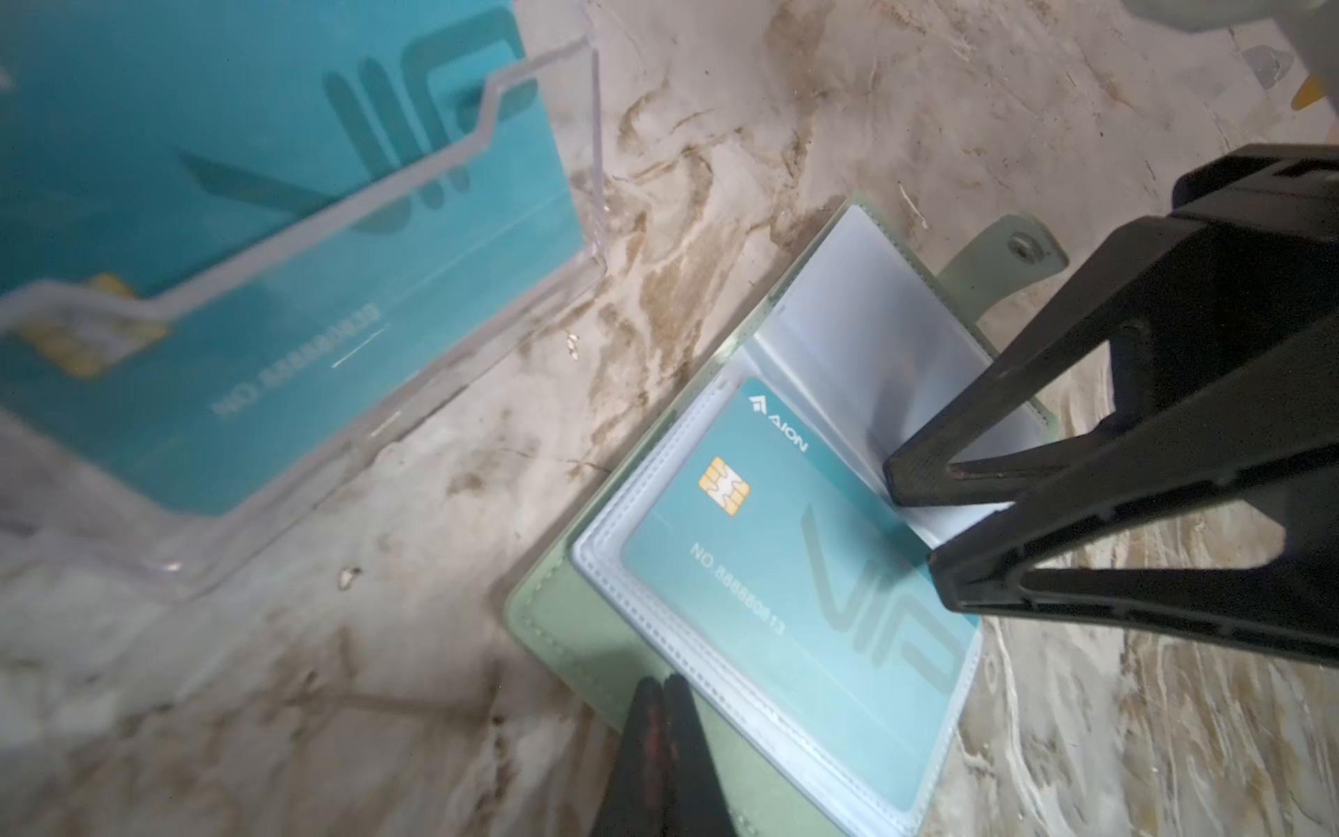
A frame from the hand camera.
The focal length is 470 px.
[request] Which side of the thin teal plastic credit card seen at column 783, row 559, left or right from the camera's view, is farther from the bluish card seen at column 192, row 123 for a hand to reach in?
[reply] right
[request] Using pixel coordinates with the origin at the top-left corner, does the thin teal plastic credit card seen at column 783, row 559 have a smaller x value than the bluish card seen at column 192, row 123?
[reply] no
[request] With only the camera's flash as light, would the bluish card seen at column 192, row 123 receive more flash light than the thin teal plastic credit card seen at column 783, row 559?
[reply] yes
